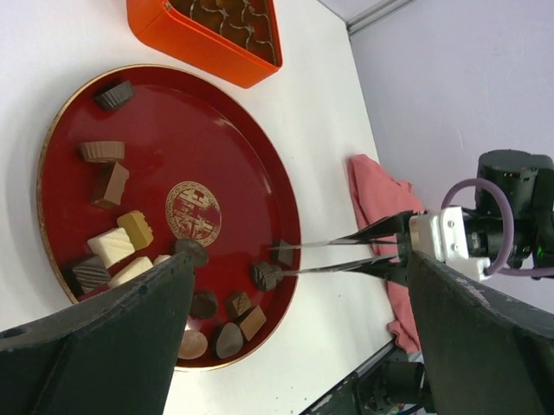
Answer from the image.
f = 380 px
how far do the fingers have to go forward to get to the round tan emblem
In centimetres, please. -> 16.8 cm
What distance along the pointing axis separates the jaws from the red plate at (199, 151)? In centimetres, please. -> 23.1 cm
Give the lateral move that would center the gripper on the orange compartment box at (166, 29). In centimetres, please. -> left: 13.5 cm
